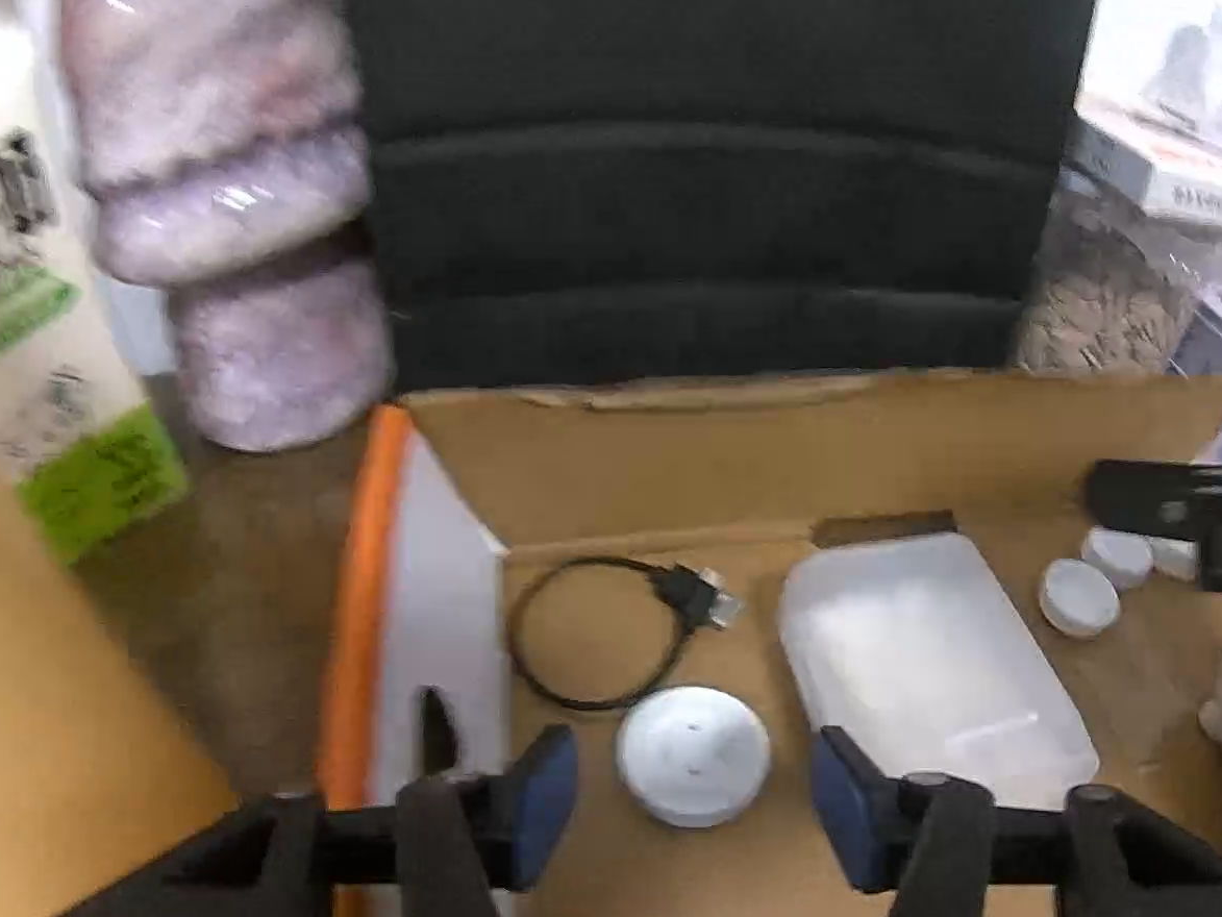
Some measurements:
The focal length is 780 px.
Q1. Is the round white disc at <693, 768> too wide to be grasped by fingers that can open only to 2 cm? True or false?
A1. True

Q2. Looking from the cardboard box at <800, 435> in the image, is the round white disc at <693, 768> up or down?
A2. down

